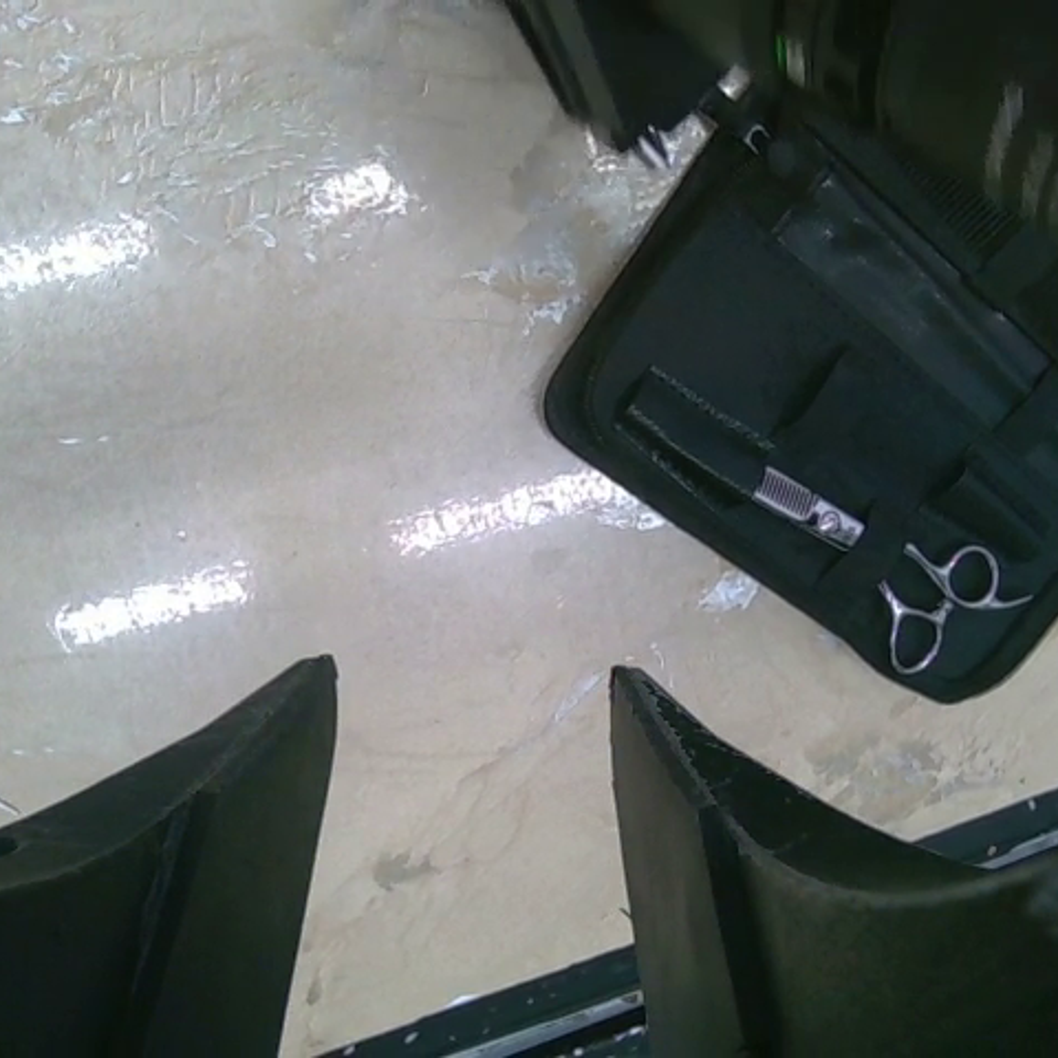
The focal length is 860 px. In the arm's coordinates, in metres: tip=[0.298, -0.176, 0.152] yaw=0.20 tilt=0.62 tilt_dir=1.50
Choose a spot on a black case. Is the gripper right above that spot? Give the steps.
Black case: pixel (829, 318)
Going straight down, the gripper lands at: (408, 507)
Gap right in the picture ≈ 0.140 m
Gap up in the picture ≈ 0.061 m
Picture right, in the arm's axes = (cos(yaw), sin(yaw)) = (cos(0.20), sin(0.20)) = (0.980, 0.199)
Picture up, in the arm's axes = (-sin(yaw), cos(yaw)) = (-0.199, 0.980)
Move = gap right * picture right + gap up * picture up = 0.140 * (0.980, 0.199) + 0.061 * (-0.199, 0.980) = (0.125, 0.088) m
New position = tip + move = (0.298, -0.176) + (0.125, 0.088) = (0.423, -0.088) m
Length of the move = sqrt(0.125^2 + 0.088^2) = 0.153 m
Lined up (within 0.02 m)? 0.153 >= 0.02, so no
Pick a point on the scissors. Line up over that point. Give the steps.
Scissors: pixel (781, 494)
Going straight down, the gripper lands at: (408, 507)
Gap right in the picture ≈ 0.125 m
Gap up in the picture ≈ 0.002 m
Picture right, in the arm's axes = (cos(yaw), sin(yaw)) = (cos(0.20), sin(0.20)) = (0.980, 0.199)
Picture up, in the arm's axes = (-sin(yaw), cos(yaw)) = (-0.199, 0.980)
Move = gap right * picture right + gap up * picture up = 0.125 * (0.980, 0.199) + 0.002 * (-0.199, 0.980) = (0.122, 0.027) m
New position = tip + move = (0.298, -0.176) + (0.122, 0.027) = (0.420, -0.149) m
Length of the move = sqrt(0.122^2 + 0.027^2) = 0.125 m
Lined up already (within 0.02 m)? 0.125 >= 0.02, so no
